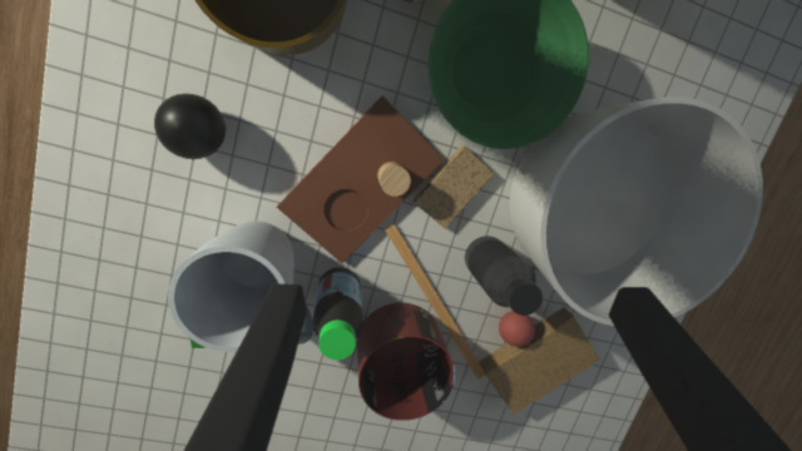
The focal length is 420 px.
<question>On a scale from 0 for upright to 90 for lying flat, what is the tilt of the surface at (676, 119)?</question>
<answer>about 6°</answer>
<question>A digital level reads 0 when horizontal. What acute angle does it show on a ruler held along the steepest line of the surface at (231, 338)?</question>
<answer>about 89°</answer>
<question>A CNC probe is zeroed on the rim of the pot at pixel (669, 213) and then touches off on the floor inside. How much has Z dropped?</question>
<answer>about 3.7 inches</answer>
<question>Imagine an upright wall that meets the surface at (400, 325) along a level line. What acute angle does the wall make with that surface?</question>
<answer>about 0°</answer>
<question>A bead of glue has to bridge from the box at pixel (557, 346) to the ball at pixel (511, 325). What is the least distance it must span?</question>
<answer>about 0.2 inches</answer>
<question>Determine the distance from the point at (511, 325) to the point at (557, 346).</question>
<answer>about 2.7 inches</answer>
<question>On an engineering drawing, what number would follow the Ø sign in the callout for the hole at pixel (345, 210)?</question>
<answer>about 1.7 inches</answer>
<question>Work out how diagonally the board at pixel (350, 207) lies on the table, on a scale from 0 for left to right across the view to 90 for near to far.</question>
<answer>about 45°</answer>
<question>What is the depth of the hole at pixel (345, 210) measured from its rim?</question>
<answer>about 0.2 inches</answer>
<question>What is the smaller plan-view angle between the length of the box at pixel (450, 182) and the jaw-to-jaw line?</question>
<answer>about 50°</answer>
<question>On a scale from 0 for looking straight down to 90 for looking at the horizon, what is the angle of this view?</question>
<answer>about 17°</answer>
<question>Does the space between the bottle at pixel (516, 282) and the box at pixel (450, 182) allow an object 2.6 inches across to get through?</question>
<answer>nope</answer>
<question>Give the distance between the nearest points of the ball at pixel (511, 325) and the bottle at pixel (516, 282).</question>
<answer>about 1.7 inches</answer>
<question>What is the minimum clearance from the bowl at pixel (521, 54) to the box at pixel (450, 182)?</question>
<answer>about 1.0 inches</answer>
